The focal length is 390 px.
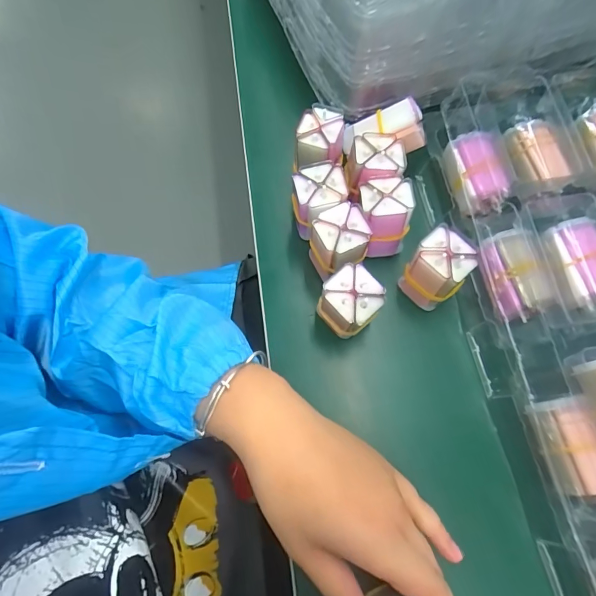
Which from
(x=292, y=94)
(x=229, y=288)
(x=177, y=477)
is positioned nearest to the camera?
(x=177, y=477)

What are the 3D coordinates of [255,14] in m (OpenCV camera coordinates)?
(-0.044, -0.296, 0.410)

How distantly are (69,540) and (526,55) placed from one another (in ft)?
1.507

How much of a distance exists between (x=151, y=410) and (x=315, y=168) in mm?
189

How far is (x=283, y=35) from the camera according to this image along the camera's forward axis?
0.409 meters

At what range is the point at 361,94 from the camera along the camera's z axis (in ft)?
1.031

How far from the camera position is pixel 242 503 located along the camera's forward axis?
0.476m

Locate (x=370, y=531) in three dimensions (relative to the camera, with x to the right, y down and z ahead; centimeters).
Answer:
(3.7, 11.9, 20.1)

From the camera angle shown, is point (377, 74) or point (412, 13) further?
point (377, 74)

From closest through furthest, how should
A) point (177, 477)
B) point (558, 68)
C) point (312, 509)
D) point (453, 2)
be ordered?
point (312, 509) < point (453, 2) < point (177, 477) < point (558, 68)

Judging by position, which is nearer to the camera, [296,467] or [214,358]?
[296,467]

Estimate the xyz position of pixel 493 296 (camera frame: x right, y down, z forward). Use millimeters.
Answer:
(130, -1, 263)

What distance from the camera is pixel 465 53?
300mm

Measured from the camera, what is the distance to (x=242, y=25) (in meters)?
0.412

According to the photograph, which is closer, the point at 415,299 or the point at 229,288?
the point at 415,299

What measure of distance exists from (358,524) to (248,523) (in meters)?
0.329

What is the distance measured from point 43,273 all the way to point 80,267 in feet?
0.069

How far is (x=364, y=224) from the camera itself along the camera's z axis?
263 mm

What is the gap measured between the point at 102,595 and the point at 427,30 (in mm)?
394

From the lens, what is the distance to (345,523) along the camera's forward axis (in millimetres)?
204

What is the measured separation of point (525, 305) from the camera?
0.270m

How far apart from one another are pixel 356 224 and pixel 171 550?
27.0 centimetres

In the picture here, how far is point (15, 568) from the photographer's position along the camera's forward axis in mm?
169
